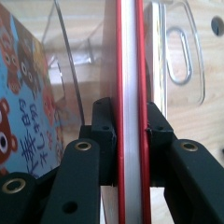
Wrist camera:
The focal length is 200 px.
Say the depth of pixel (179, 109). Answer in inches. 17.2 in.
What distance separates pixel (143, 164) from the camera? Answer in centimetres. 7.7 cm.
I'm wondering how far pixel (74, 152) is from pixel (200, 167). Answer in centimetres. 4.1 cm.
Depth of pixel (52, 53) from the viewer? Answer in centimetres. 32.2 cm.
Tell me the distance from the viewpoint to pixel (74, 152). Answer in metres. 0.071 m.
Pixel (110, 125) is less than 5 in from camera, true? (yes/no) Yes.
